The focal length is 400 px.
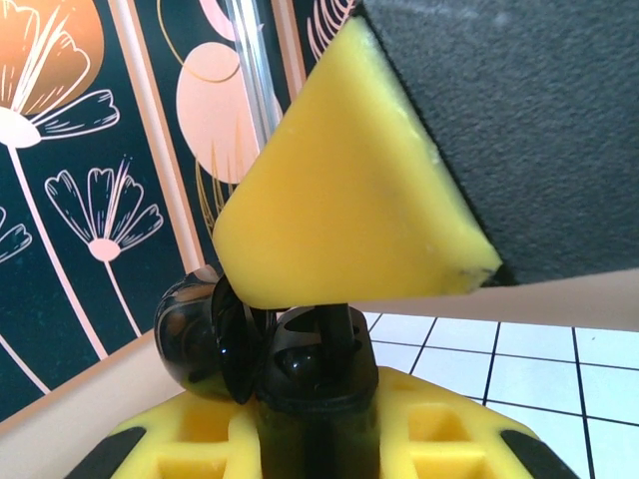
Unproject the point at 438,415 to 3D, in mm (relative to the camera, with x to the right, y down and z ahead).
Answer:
(22, 31, 70)

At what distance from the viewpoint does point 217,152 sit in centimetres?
70.1

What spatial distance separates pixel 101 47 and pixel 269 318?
0.583 meters

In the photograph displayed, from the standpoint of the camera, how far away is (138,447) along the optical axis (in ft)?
0.197

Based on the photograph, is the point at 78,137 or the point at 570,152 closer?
the point at 570,152

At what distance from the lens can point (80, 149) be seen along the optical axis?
1.621 feet

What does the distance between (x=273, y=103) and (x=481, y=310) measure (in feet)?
1.832

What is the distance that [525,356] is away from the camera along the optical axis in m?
0.535

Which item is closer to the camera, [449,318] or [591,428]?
[591,428]

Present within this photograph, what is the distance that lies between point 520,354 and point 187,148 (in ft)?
1.940

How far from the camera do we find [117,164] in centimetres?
53.6

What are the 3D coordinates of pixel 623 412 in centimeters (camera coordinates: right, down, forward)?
(32.7, 18.3, 41.9)

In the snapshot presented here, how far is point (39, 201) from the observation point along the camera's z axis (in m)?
0.453

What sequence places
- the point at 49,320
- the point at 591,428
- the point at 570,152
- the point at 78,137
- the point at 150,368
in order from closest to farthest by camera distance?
the point at 570,152 → the point at 591,428 → the point at 49,320 → the point at 78,137 → the point at 150,368

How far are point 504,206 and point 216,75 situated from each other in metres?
0.749

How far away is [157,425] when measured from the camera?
65 mm

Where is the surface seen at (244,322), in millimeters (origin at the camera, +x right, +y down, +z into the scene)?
(-14, 15, 75)

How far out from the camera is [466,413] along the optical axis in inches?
2.66

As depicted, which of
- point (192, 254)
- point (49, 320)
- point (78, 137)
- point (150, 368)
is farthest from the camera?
point (192, 254)

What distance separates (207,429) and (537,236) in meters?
0.060

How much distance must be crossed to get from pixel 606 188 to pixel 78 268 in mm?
556

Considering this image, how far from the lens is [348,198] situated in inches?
1.86
